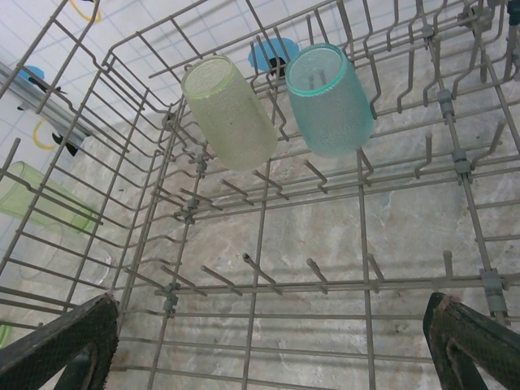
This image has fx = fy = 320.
### Along its longest axis, how long is the light green tumbler at (233, 121) (cm)? No need to be exact.
13

### Would you mind estimating how wide the light green tumbler at (233, 121) is (cm)? No need to be exact.
7

### Between the dish rack at (266, 276) and the light green tumbler at (233, 121), how far is it (cm)? No need to be exact.
17

### Let me know the depth of the light green tumbler at (233, 121). Report lengths in cm. No need to be exact.
32

